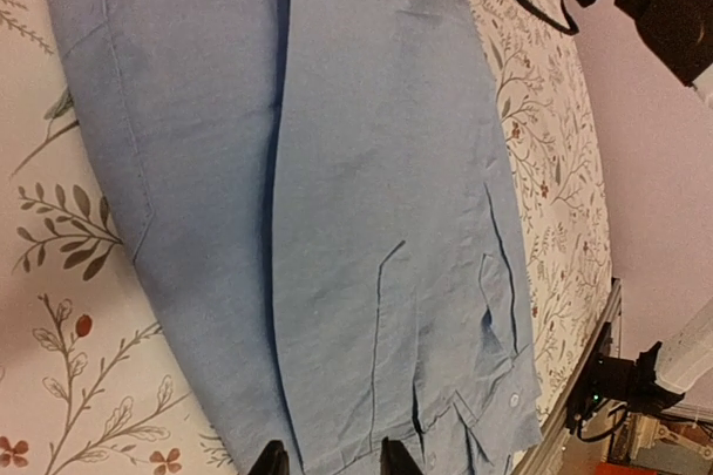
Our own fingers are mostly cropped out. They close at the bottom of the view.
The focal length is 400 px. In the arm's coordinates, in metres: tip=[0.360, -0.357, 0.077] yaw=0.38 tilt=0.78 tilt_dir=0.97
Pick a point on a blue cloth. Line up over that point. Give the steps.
Blue cloth: pixel (294, 142)
Going straight down, the gripper lands at: (224, 382)
Gap right in the picture ≈ 0.029 m
Gap up in the picture ≈ 0.094 m
Picture right, in the arm's axes = (cos(yaw), sin(yaw)) = (cos(0.38), sin(0.38)) = (0.929, 0.371)
Picture up, in the arm's axes = (-sin(yaw), cos(yaw)) = (-0.371, 0.929)
Move = gap right × picture right + gap up × picture up = 0.029 × (0.929, 0.371) + 0.094 × (-0.371, 0.929) = (-0.008, 0.098) m
Goal = tip + move = (0.360, -0.357) + (-0.008, 0.098) = (0.352, -0.259) m
Distance to move = √((-0.008)² + 0.098²) = 0.098 m
Lined up to begin with (within 0.02 m)? 0.098 ≥ 0.02, so no
